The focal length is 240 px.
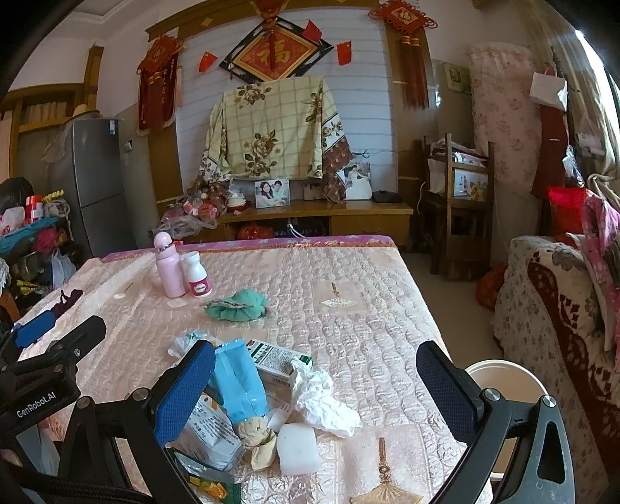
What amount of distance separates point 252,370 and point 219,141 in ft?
5.402

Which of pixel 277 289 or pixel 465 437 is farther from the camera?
pixel 277 289

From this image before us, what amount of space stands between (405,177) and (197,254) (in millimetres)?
1606

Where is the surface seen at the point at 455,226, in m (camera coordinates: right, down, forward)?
(0.897, -0.309, 1.285)

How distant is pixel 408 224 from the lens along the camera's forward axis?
1.451 m

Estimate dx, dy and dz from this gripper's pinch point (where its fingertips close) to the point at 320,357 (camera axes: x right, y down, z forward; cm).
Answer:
(1.3, 9.0, 22.7)

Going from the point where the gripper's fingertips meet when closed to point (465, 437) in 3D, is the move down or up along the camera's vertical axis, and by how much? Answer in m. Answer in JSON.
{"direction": "down", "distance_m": 0.018}

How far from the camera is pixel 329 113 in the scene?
130.9 cm

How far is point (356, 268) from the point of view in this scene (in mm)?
621

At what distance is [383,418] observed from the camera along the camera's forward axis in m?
0.250

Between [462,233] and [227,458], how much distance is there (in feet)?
5.232

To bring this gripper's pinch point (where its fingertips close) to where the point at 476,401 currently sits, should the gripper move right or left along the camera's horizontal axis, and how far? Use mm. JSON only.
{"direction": "right", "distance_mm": 53}

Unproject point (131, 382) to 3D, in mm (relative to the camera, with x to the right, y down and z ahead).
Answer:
(-311, 184, 297)

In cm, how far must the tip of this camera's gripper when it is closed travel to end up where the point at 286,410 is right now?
17.8

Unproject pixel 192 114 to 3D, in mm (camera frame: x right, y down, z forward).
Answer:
(-967, -1304, 1431)

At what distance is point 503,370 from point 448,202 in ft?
3.669

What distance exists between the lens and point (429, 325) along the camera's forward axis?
0.397 metres

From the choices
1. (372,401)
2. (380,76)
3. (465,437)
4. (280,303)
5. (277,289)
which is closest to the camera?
(465,437)

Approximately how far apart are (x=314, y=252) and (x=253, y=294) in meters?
0.333

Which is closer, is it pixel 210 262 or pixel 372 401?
pixel 372 401

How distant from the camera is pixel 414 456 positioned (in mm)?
194

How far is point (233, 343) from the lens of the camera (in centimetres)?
32.5

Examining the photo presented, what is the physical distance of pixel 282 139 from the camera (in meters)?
1.443

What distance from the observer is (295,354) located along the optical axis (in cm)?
33.0

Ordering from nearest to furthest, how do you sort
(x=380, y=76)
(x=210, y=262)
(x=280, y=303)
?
(x=280, y=303) → (x=210, y=262) → (x=380, y=76)

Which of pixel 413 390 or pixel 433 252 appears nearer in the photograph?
pixel 413 390

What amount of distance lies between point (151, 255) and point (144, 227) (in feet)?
4.958
